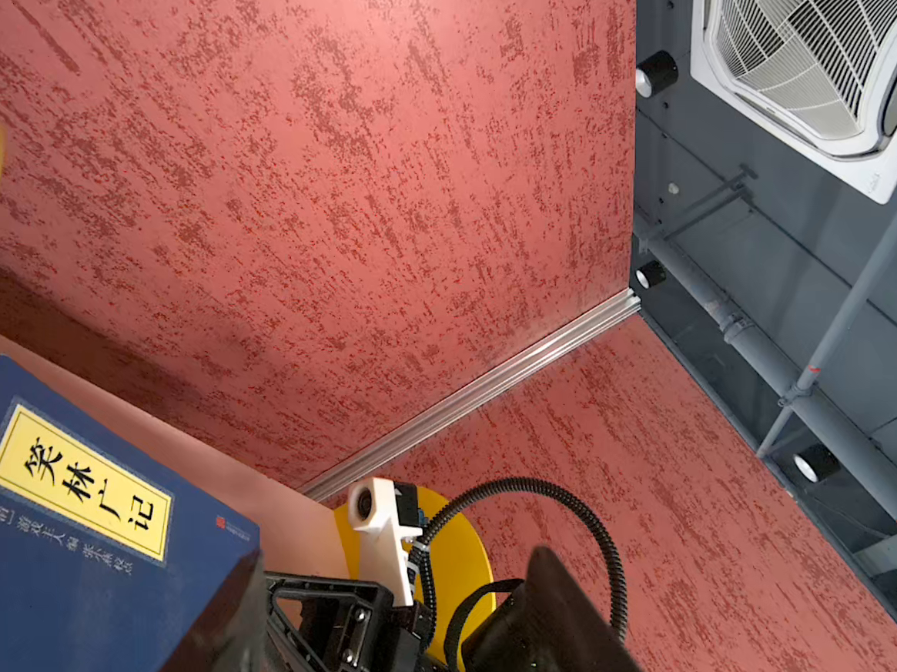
Would the yellow label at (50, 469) need to be nudged right or left to be horizontally centred in the image? Return JSON.
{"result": "right"}
Which way does the book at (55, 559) need to move, left or right, to be horizontally centred in the photo? Return JSON.
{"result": "right"}
